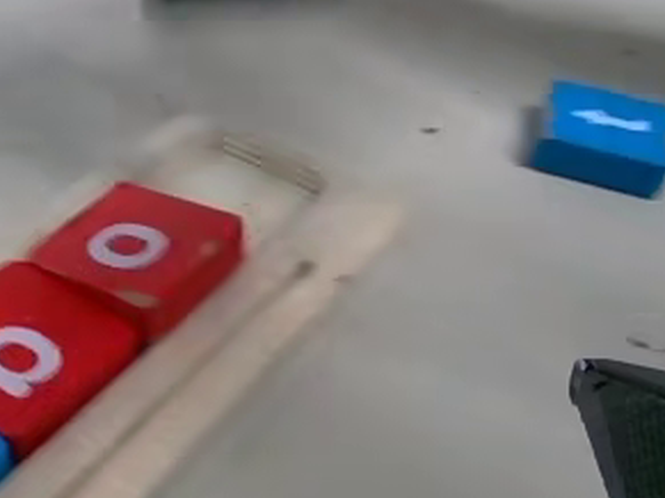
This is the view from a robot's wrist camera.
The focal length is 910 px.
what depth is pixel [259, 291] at It's 17.8 centimeters away.
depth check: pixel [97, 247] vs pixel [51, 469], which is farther I think pixel [97, 247].
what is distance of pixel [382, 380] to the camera 16.7 centimeters from the camera.
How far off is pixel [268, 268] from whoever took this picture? 18.4 centimeters.
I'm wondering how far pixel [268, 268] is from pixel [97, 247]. approx 3.5 centimeters
